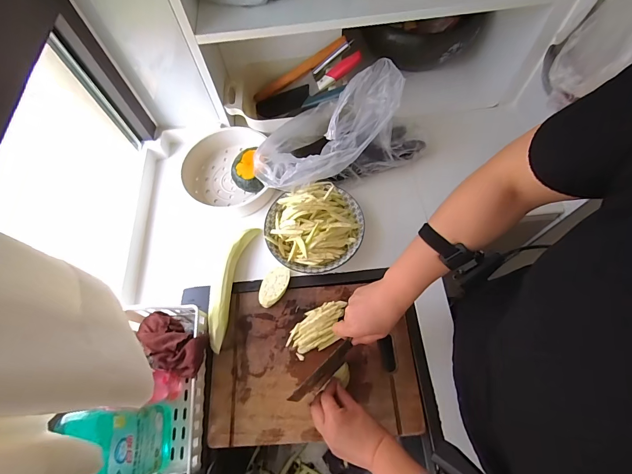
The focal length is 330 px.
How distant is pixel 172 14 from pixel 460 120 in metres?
0.675

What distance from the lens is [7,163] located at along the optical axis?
667 millimetres

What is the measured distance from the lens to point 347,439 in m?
0.460

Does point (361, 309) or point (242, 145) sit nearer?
point (361, 309)

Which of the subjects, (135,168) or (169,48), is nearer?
(169,48)

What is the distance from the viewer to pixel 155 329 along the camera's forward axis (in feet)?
1.873

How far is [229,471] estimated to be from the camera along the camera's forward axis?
71.5cm

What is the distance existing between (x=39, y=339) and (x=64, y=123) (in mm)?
625

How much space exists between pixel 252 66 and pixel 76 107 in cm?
40.2

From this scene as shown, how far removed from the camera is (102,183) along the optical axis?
2.547ft

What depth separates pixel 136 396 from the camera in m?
0.355

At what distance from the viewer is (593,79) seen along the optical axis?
1.735ft

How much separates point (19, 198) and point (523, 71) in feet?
3.731

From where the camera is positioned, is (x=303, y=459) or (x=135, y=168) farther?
(x=135, y=168)

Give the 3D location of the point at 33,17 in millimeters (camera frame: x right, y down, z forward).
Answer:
(-441, -344, 498)

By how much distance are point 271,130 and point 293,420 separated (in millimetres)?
590

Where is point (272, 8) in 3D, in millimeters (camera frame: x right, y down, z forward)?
(-82, -438, 613)

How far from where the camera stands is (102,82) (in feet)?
2.028

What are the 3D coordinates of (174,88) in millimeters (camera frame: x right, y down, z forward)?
(-312, -329, 710)

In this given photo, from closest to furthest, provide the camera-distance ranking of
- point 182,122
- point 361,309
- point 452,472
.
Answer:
point 452,472, point 361,309, point 182,122

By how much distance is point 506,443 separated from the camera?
0.404m

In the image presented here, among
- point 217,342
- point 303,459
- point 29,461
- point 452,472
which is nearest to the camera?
point 29,461

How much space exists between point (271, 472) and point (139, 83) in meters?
0.871
